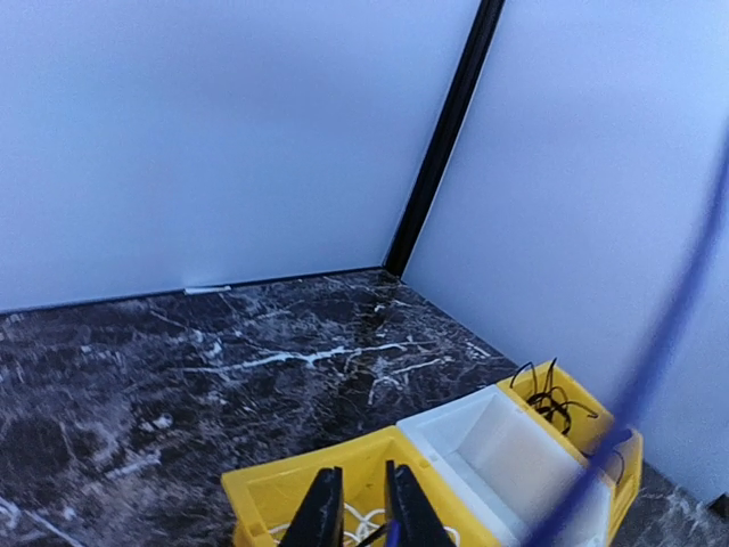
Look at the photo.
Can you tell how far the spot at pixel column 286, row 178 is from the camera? Roughly 0.491 meters.
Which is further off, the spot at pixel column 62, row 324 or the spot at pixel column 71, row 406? The spot at pixel column 62, row 324.
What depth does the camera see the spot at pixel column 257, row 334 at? Roughly 0.409 meters.
